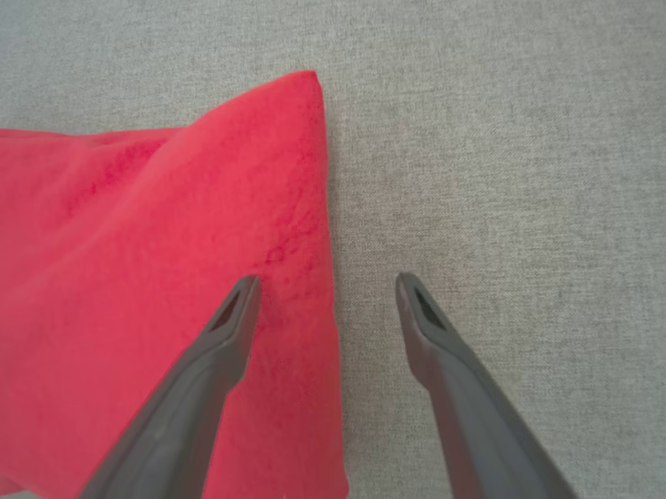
is the spot at pixel (216, 83) nearer to camera compared to the spot at pixel (363, 422)

no

Depth check: is the spot at pixel (605, 276) in front of the spot at pixel (121, 179) from the camera's point of view?

yes

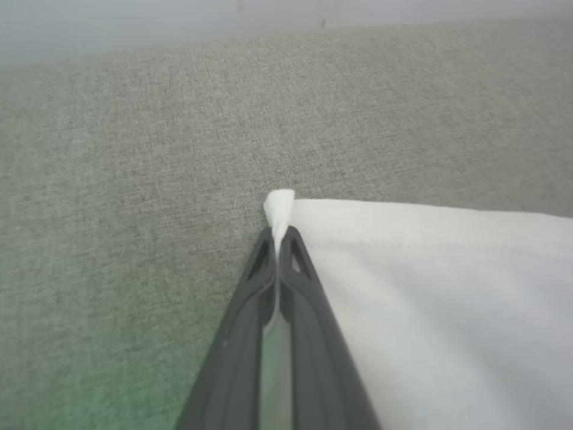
is the spot at pixel (415, 184) nearer to camera compared to the spot at pixel (565, 122)

yes

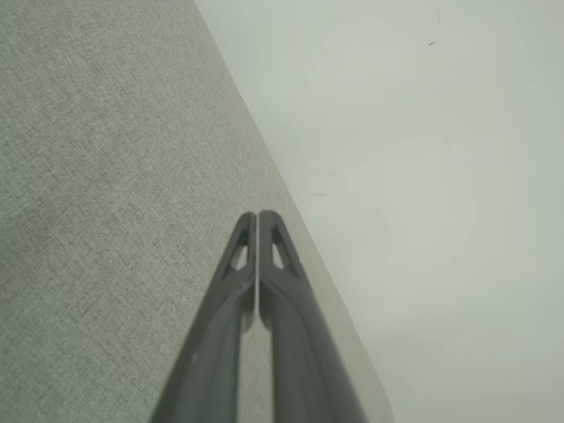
is the spot at pixel (145, 229) nearer to camera compared to the spot at pixel (103, 266)

no

